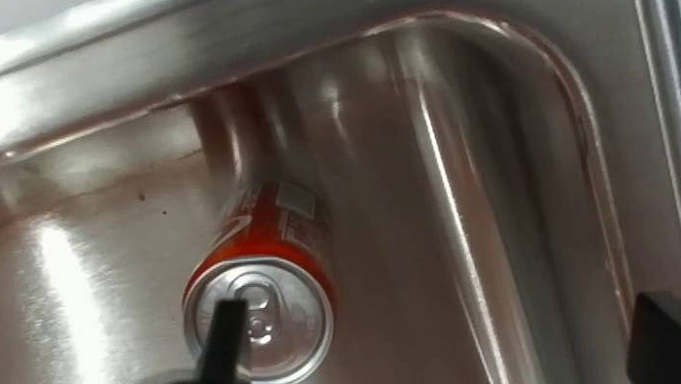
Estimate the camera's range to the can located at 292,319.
about 249 mm
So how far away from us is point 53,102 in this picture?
about 218 mm
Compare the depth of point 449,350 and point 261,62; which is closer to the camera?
point 261,62
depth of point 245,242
about 252 mm
